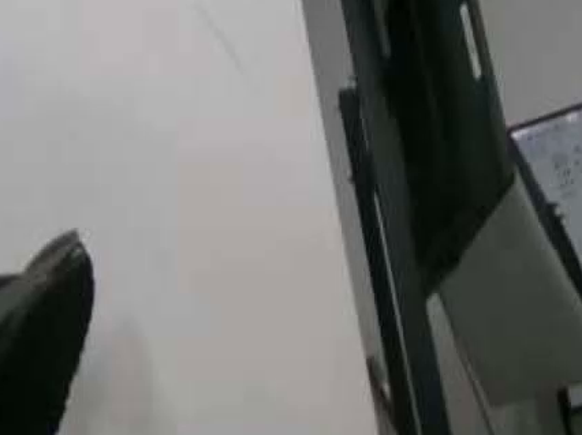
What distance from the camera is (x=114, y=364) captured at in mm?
903

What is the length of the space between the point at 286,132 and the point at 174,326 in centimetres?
25.1

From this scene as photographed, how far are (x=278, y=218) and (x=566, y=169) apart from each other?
2.248 m

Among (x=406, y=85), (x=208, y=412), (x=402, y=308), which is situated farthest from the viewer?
(x=406, y=85)

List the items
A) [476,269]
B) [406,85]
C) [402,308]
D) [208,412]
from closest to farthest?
[208,412] → [402,308] → [406,85] → [476,269]

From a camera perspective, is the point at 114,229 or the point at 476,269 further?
the point at 476,269

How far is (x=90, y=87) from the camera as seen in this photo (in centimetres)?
97.5

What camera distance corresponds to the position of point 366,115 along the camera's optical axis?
1045mm

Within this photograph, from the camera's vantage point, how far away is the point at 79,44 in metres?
0.988

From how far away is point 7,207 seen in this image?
3.146 ft

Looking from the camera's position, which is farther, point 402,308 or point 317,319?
point 402,308

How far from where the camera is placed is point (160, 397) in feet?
2.921

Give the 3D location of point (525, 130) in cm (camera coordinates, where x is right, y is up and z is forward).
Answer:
(102.6, 28.8, 286.7)

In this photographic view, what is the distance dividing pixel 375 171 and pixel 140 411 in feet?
1.447

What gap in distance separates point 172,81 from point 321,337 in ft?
1.150

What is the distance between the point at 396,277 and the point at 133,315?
39.1cm

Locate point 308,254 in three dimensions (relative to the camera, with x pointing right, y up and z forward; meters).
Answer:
(0.024, -0.037, 0.901)

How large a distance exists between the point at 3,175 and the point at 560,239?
153.2cm

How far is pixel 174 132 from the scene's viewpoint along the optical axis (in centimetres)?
95.0

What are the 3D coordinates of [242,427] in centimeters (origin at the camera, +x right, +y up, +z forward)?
(-6.2, -20.4, 87.5)

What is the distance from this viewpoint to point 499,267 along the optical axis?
6.287 ft

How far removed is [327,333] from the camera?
2.897ft
